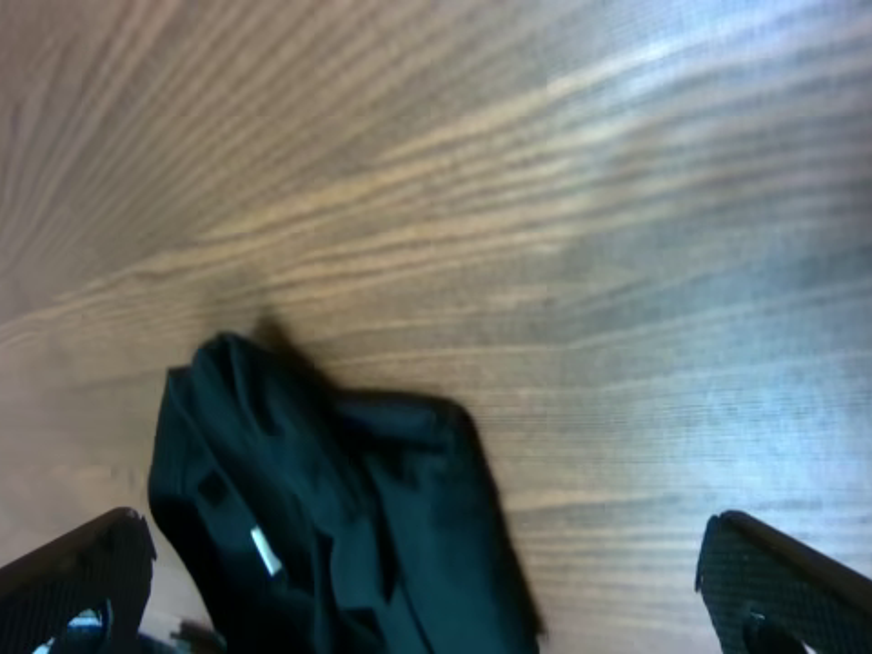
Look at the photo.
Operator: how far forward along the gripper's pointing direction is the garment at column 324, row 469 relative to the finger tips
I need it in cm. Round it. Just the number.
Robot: 16
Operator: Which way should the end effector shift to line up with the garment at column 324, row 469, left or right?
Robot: left
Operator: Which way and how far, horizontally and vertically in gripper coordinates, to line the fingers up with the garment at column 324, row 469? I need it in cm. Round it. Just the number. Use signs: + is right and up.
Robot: (-5, -11)
